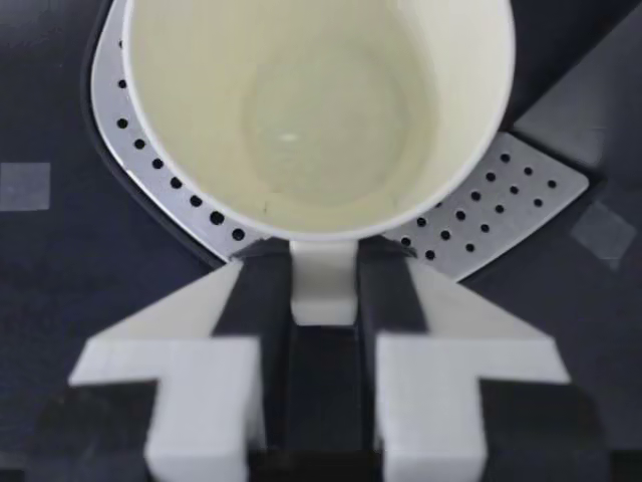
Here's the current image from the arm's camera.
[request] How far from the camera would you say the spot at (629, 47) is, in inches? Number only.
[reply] 6.5
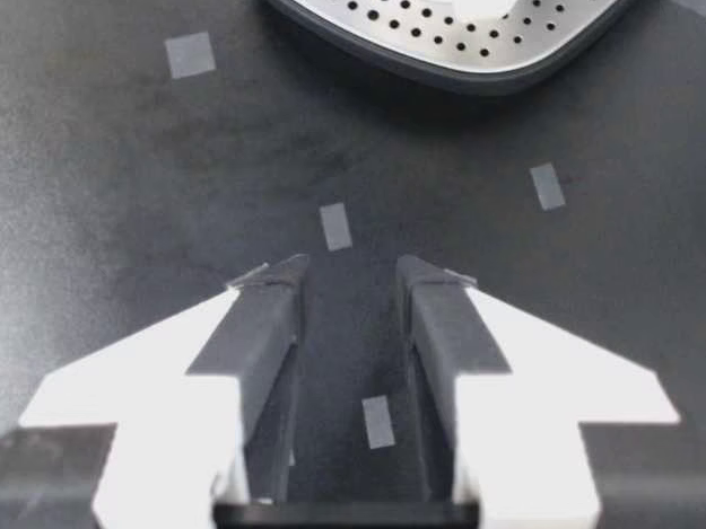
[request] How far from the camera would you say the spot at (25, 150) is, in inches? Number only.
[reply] 11.9
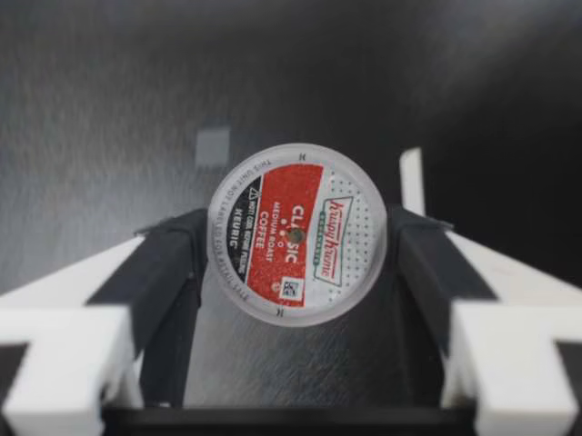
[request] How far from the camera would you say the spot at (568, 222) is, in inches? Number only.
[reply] 11.0
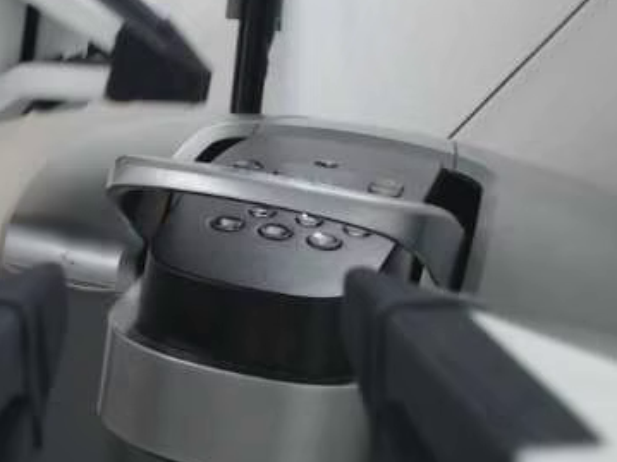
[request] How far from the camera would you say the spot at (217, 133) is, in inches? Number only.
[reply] 20.3
